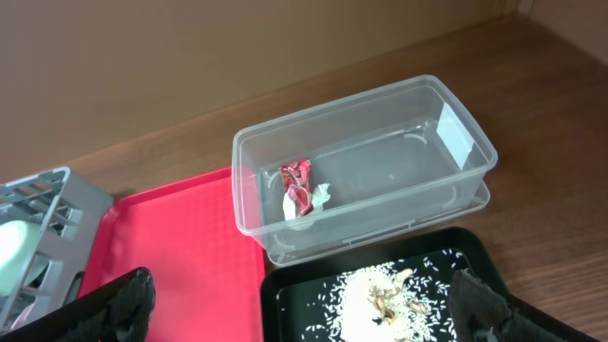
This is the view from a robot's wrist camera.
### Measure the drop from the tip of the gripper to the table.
31.1 centimeters.

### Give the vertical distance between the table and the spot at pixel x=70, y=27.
24.6 centimeters.

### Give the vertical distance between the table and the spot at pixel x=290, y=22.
13.3 centimeters.

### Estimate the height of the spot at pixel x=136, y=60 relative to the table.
15.9 centimeters.

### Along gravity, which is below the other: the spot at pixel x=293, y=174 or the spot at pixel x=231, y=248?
The spot at pixel x=231, y=248.

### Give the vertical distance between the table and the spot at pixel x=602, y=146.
0.0 centimeters.

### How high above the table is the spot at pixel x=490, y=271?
3.0 centimeters.

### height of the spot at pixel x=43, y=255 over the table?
7.8 centimeters.

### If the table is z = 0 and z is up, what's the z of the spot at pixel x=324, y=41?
7.3 centimeters.

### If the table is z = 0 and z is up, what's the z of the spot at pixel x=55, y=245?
7.2 centimeters.

